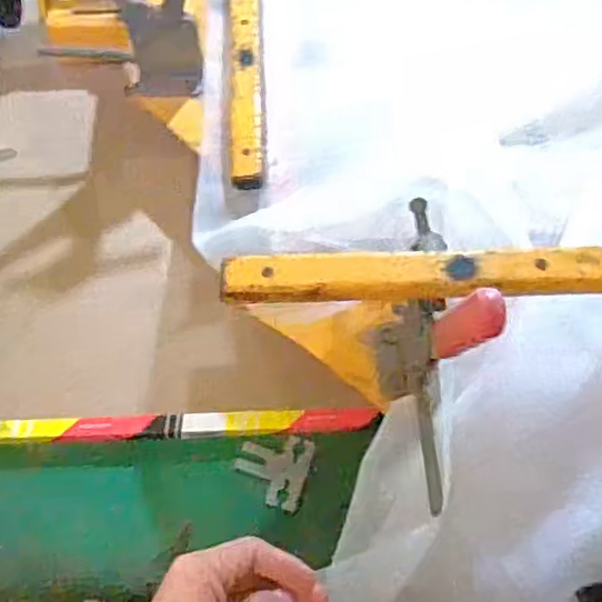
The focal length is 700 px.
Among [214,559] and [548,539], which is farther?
[548,539]

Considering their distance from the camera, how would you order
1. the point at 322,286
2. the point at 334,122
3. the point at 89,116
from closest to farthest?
the point at 322,286
the point at 334,122
the point at 89,116

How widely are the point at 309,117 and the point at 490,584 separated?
45.5 cm

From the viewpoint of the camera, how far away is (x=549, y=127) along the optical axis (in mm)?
640

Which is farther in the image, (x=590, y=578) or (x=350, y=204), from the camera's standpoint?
(x=350, y=204)

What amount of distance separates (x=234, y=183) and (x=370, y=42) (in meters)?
0.23

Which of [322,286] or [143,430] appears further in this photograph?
[143,430]

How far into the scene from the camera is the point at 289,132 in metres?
0.70

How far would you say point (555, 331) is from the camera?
525 mm

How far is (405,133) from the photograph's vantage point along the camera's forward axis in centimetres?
69.4

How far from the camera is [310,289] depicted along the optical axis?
0.47 m

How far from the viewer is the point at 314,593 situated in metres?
0.44

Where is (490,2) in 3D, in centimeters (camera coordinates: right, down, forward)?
(20.9, -33.1, 77.0)

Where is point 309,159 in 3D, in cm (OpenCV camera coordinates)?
(0.8, -14.0, 68.7)

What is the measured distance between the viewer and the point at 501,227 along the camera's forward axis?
586mm

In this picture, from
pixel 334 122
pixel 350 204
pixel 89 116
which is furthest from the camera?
pixel 89 116

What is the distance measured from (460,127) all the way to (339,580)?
1.421ft

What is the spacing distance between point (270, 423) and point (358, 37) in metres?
0.42

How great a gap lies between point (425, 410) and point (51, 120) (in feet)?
1.76

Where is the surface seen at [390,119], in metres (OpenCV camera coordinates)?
(0.090, -0.185, 0.708)

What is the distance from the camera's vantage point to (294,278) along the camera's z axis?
46.4cm

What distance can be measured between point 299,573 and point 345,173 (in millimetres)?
373

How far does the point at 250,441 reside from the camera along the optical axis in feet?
2.11
